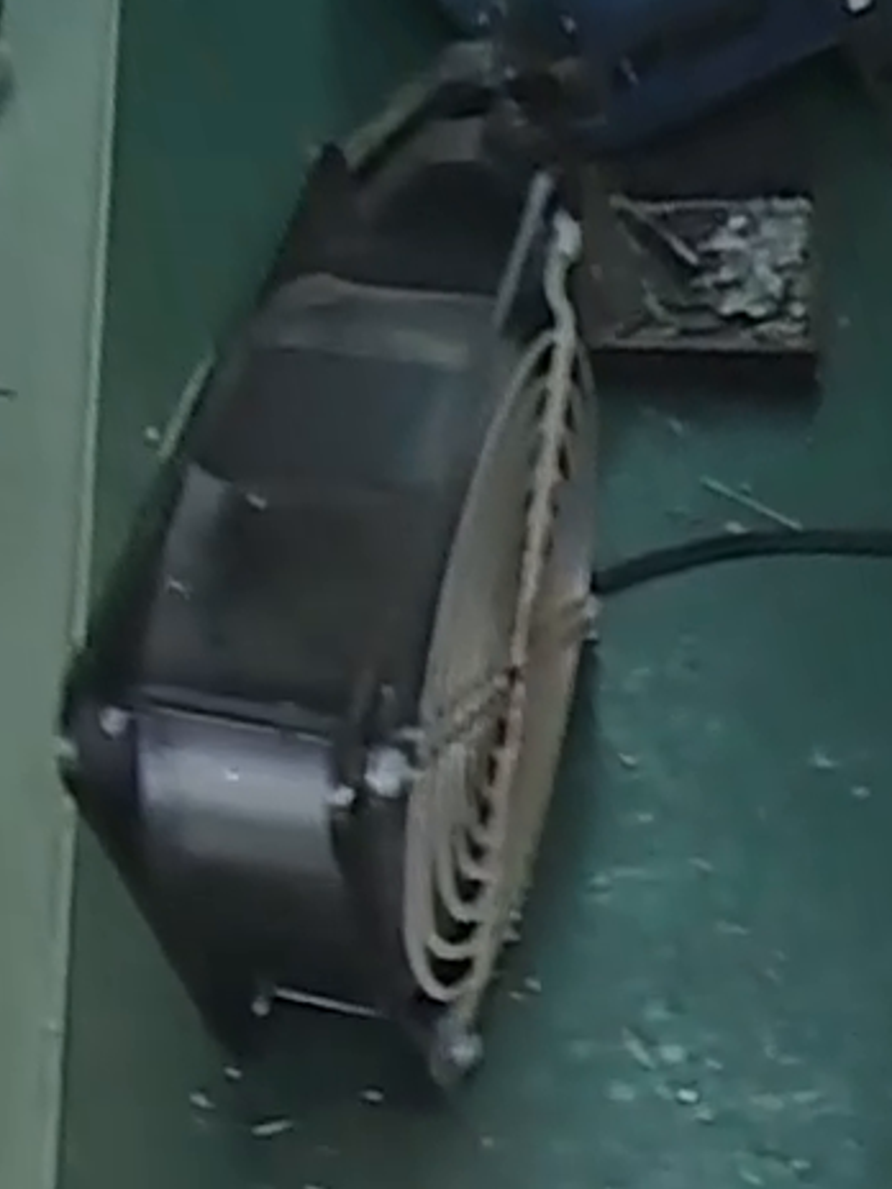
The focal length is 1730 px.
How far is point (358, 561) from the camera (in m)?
0.33
